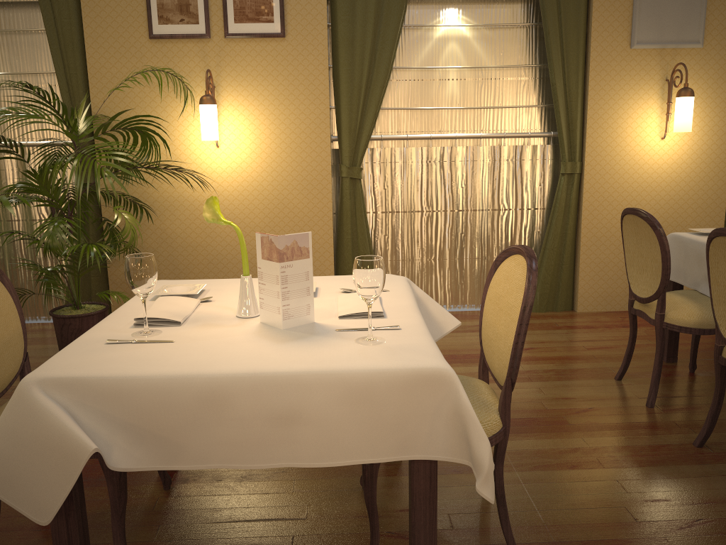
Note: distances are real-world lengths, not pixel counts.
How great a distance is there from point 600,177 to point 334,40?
2.15m

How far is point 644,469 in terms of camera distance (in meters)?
2.48

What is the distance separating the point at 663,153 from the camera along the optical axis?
4.58 meters

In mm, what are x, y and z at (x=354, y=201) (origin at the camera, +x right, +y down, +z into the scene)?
(-60, -516, 4596)

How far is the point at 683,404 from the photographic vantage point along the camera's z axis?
3.09m

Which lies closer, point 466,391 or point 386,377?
point 386,377

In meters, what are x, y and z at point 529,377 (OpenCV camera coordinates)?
(0.92, 0.58, 3.47)

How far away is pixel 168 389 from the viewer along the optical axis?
1.48 meters

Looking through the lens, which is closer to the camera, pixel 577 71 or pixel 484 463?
pixel 484 463

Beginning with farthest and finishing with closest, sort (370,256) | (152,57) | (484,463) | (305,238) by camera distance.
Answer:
1. (152,57)
2. (305,238)
3. (370,256)
4. (484,463)

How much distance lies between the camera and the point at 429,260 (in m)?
4.84

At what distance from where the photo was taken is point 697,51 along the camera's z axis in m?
4.44

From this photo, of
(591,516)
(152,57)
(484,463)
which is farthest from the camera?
(152,57)

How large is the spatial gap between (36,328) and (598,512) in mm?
4039

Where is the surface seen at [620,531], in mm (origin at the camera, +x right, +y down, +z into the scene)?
(856, 861, 2089)

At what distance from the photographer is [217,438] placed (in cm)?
151

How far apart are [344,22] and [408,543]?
347 centimetres

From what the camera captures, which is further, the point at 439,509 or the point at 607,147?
the point at 607,147

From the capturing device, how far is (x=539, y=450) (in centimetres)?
265

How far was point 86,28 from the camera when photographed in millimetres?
4253

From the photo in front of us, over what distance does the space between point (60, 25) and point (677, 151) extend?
4425mm

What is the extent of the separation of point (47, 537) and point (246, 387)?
3.88 ft

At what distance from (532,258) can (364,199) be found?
2950 millimetres
